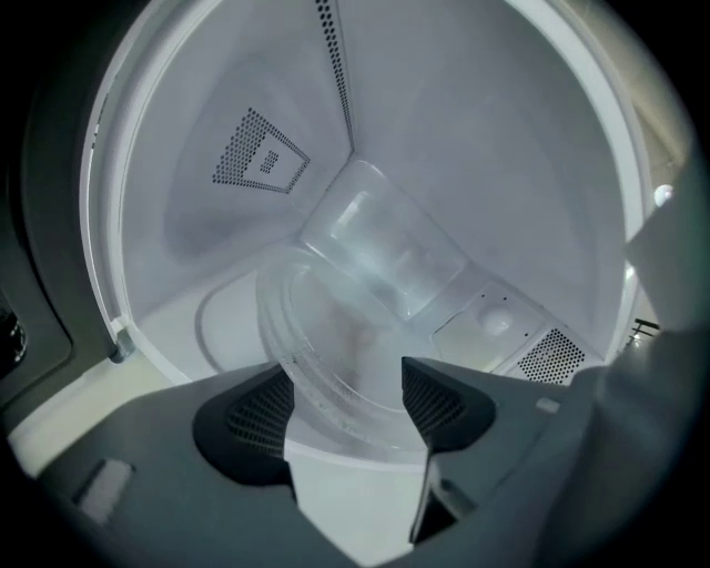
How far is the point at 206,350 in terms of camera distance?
2.90 inches

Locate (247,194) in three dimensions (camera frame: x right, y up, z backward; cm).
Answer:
(-9.2, 7.9, -12.6)

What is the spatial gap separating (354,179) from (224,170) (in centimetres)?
20.1

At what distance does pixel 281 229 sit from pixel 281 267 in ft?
0.227

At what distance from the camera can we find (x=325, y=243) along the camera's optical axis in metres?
0.288

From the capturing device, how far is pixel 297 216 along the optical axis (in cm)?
24.1

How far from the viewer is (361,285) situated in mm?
300

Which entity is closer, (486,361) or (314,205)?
(486,361)

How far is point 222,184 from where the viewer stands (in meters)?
0.092

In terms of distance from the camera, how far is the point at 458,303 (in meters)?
0.243

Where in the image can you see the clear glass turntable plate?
(334,334)

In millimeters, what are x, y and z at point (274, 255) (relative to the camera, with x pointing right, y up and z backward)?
(-92, 32, -190)

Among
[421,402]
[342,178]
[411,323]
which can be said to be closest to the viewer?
[421,402]

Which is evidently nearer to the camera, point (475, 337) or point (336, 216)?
point (475, 337)

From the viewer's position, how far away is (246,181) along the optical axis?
0.113 m

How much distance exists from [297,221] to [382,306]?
203 millimetres

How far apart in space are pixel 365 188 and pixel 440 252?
170 mm

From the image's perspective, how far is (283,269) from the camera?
187mm
